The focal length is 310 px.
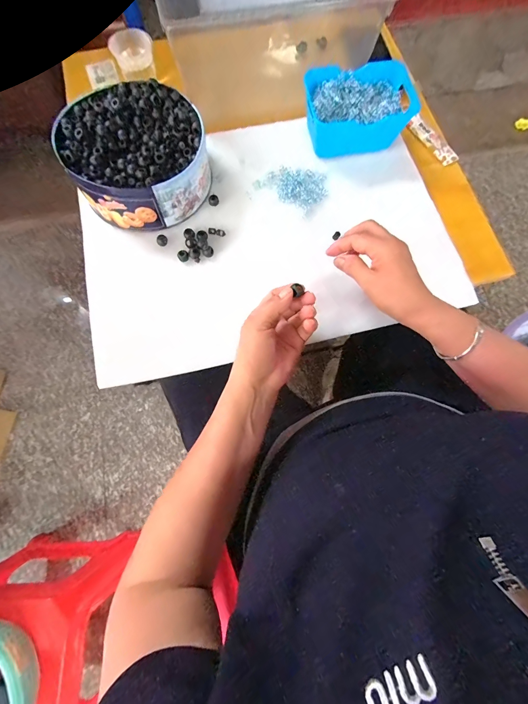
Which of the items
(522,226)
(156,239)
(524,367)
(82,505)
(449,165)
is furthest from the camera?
(522,226)

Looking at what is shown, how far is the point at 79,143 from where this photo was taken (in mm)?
406

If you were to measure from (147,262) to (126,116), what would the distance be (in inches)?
7.98

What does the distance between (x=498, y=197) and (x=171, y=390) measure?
128.1cm

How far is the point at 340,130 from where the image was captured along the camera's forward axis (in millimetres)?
446

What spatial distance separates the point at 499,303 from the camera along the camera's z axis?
0.97 metres

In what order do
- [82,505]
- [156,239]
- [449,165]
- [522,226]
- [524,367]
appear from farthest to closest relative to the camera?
[522,226] → [82,505] → [449,165] → [156,239] → [524,367]

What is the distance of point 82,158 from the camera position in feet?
1.32

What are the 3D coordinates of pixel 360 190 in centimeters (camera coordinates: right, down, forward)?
(14.7, -24.6, 46.6)

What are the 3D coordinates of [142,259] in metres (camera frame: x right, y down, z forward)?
(-0.170, -0.129, 0.427)

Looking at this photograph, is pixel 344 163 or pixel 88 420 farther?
pixel 88 420

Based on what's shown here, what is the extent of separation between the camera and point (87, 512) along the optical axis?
81.9cm

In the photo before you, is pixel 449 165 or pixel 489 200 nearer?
pixel 449 165

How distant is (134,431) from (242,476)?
0.65 meters

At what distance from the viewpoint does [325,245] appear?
17.64 inches

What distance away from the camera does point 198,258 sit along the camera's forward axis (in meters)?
0.43

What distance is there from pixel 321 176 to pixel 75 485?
0.95 meters

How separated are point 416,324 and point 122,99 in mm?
492

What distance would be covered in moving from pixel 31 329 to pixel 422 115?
114.5 cm

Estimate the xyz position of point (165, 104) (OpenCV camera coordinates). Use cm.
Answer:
(-13.3, -33.3, 41.2)

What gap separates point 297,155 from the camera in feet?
1.58

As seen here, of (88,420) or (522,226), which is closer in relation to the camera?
(88,420)

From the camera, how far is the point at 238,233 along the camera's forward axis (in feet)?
1.47
